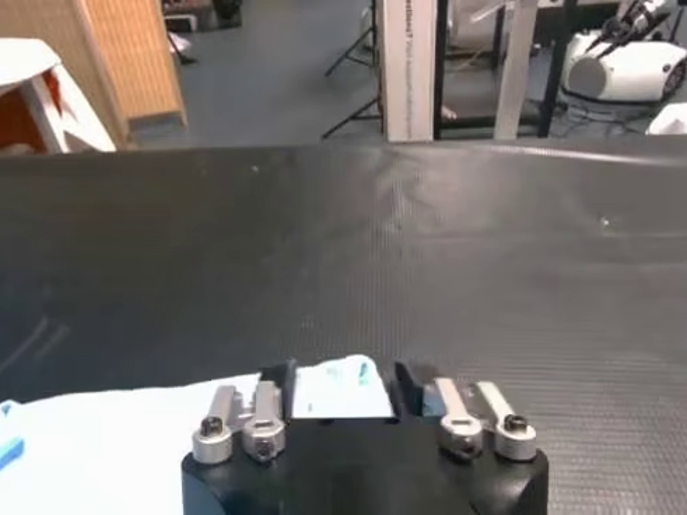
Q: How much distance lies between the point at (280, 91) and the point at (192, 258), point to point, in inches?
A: 112.8 in
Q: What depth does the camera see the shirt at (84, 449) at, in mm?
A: 216 mm
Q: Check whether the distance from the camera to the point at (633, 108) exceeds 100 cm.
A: yes
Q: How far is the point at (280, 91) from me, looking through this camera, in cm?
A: 297.0 cm
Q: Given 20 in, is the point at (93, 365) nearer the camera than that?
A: yes
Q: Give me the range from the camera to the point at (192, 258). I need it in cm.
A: 32.9 cm
